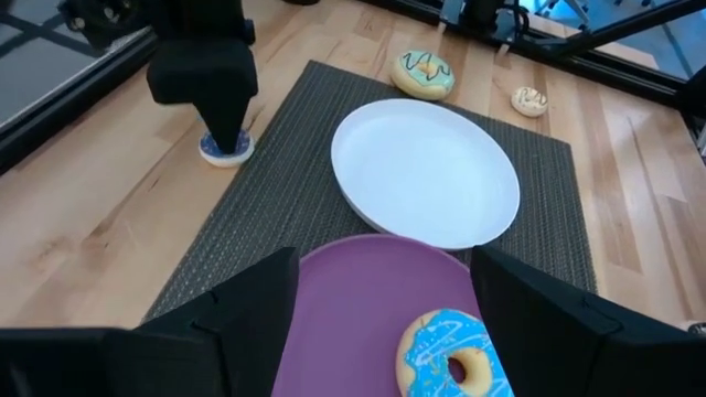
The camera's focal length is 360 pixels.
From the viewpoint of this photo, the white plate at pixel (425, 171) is 38.0 centimetres away.
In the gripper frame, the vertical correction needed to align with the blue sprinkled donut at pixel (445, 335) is 11.4 centimetres down.
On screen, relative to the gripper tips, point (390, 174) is higher.
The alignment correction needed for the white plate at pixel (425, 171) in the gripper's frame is 6.3 centimetres to the right and 4.4 centimetres down.
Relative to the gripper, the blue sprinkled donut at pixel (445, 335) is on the right.
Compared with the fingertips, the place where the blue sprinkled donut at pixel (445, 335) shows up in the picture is lower.
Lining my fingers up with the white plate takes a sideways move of 6.3 centimetres to the right.
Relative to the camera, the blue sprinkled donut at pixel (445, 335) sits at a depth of 24.5 centimetres.
